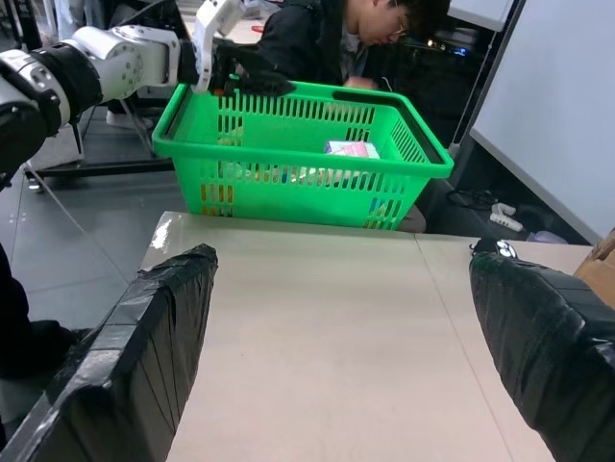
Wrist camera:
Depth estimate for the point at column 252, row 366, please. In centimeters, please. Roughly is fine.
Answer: 38 cm
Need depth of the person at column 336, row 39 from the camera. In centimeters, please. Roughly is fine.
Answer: 100 cm
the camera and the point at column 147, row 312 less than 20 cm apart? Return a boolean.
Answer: True
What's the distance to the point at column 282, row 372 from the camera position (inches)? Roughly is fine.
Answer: 15 in
